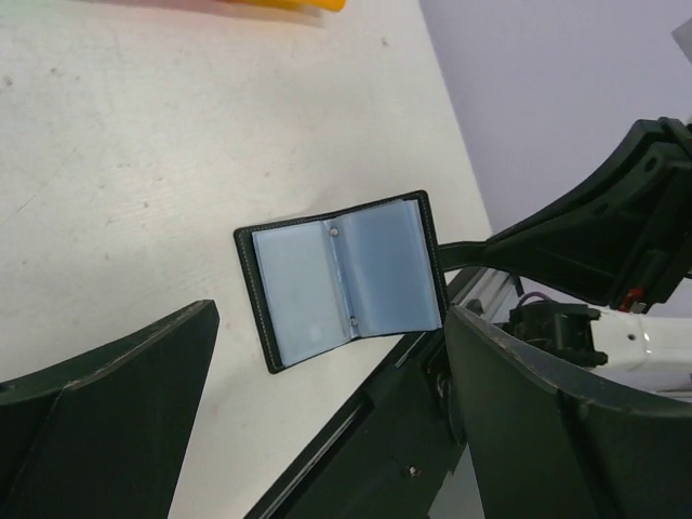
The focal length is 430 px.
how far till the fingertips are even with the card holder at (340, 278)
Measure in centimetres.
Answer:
13.1
